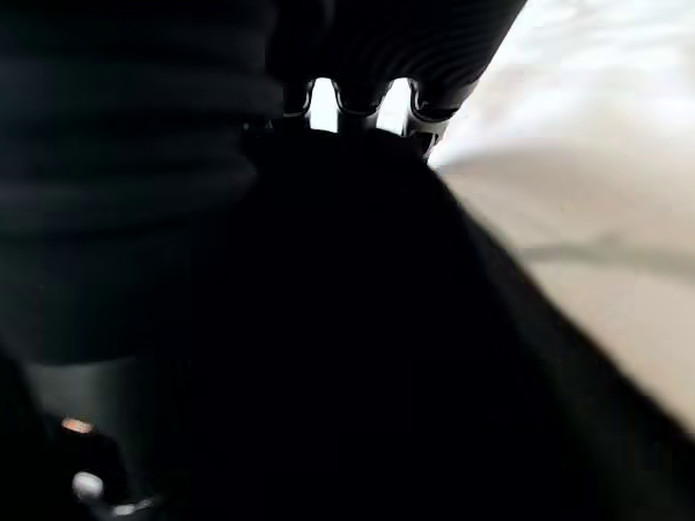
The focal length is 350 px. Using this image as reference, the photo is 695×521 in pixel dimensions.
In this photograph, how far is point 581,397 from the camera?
0.390 feet

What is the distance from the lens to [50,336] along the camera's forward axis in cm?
5.8

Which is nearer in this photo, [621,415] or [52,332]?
[52,332]

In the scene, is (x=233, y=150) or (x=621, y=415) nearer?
(x=233, y=150)

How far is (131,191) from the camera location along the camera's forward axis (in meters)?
0.06

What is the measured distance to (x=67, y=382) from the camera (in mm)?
60

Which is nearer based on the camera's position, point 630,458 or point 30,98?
point 30,98

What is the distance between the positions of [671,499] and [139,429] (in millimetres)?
144

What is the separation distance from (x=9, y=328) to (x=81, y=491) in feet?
0.13

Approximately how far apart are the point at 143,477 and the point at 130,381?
23 mm

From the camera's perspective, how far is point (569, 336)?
14.2cm

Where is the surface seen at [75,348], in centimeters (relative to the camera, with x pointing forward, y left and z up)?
(5.9, 4.8, -1.6)

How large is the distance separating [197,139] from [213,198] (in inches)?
0.41

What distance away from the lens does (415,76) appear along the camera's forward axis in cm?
10.5

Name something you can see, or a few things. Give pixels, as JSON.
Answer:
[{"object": "dark fabric", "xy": [349, 335]}]

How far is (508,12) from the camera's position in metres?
0.09

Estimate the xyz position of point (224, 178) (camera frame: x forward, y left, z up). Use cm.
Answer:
(6.6, 2.3, 1.6)

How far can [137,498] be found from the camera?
69 millimetres
